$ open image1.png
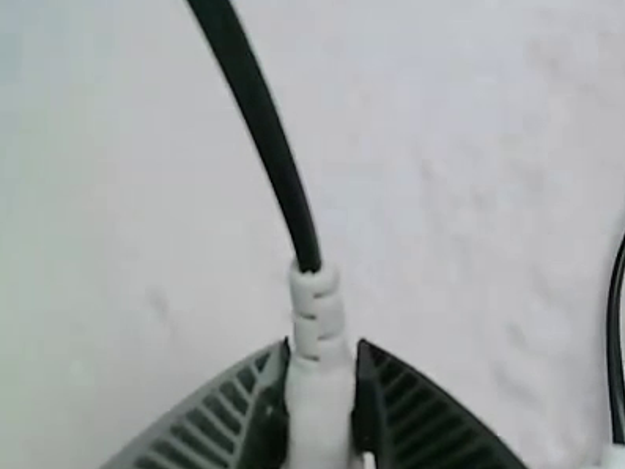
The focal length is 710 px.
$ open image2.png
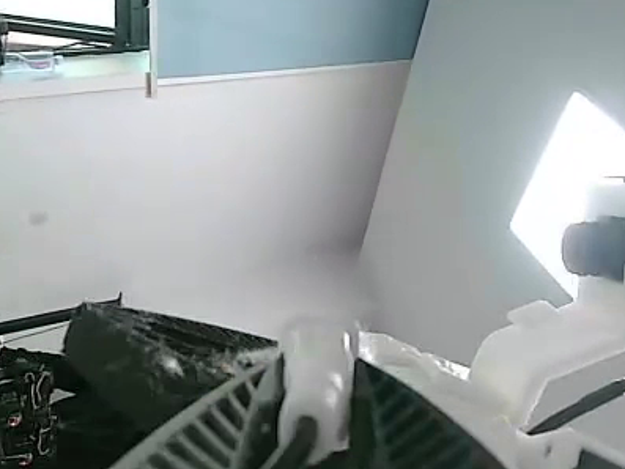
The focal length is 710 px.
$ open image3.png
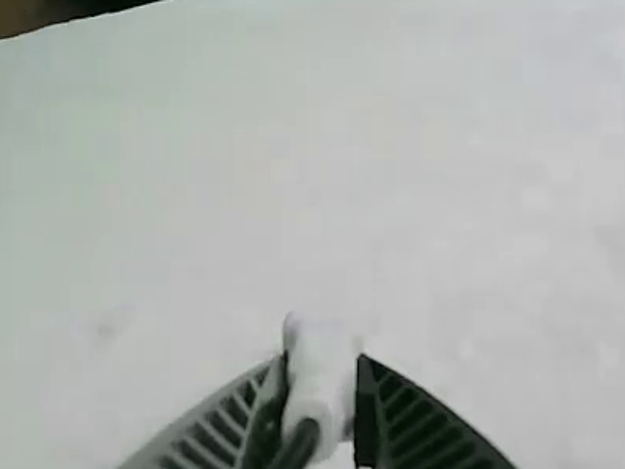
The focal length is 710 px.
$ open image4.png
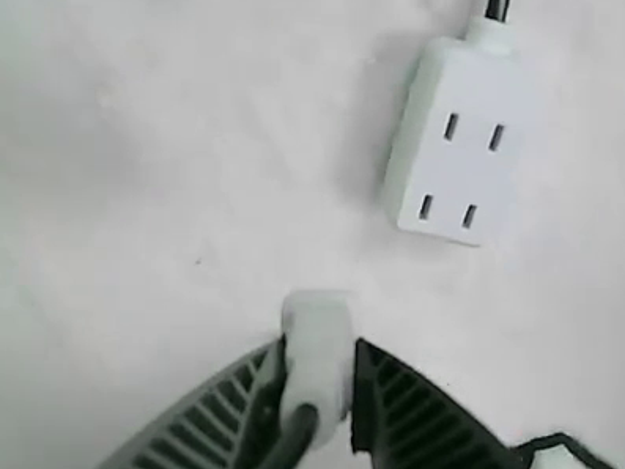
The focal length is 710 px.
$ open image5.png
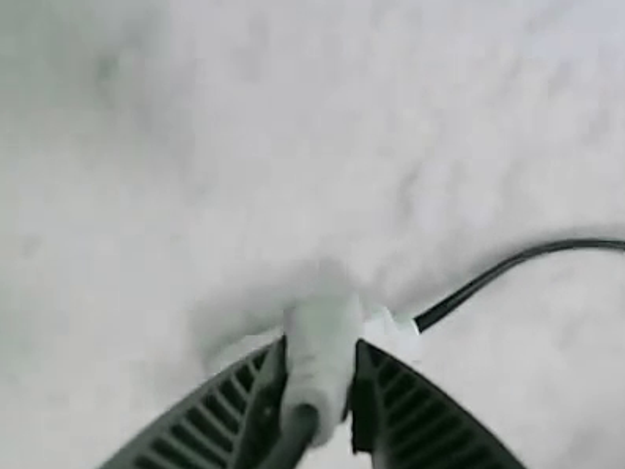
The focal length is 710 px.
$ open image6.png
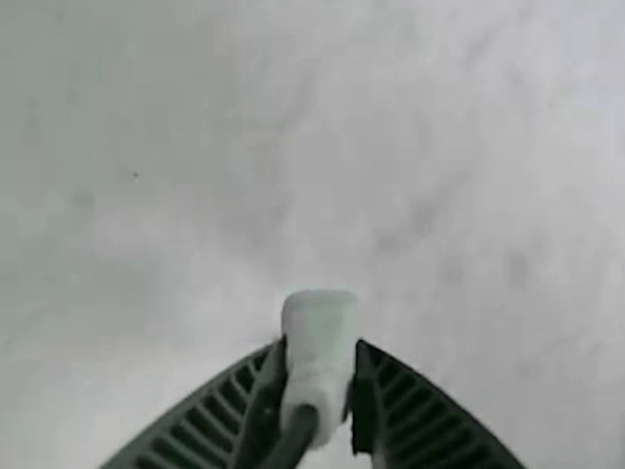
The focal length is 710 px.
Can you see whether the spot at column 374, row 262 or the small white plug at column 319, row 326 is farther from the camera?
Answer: the spot at column 374, row 262
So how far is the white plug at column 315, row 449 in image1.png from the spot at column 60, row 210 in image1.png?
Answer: 24.0 cm
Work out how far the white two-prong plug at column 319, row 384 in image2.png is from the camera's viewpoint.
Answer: 11.9 cm
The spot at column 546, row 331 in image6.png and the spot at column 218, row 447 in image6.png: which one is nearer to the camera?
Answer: the spot at column 218, row 447 in image6.png
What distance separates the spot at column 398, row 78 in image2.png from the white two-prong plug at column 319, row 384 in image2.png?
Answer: 286.2 cm
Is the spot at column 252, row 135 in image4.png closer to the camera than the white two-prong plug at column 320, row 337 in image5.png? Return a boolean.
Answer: false
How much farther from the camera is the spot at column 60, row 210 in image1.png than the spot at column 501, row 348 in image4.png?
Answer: 10.0 cm
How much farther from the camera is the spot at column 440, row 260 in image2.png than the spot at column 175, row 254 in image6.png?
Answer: 273.2 cm
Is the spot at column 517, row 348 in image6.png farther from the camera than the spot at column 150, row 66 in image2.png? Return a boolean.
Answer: false
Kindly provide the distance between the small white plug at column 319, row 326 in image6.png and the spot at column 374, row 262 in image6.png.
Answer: 4.6 cm
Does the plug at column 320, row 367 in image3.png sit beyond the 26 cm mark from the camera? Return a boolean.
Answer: false
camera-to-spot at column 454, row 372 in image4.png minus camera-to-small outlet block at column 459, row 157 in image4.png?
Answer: 4.9 cm
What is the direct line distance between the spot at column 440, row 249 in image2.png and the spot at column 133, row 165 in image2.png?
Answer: 124.0 cm
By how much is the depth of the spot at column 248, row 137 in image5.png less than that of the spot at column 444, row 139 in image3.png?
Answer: 8.0 cm
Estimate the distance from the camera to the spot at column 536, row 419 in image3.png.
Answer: 19.1 cm
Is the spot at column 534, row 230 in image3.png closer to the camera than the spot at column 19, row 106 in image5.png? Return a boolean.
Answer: false
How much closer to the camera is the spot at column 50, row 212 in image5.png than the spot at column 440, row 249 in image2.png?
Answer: 268.9 cm
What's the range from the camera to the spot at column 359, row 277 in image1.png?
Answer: 26.1 cm
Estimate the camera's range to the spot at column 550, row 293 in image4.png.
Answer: 21.6 cm
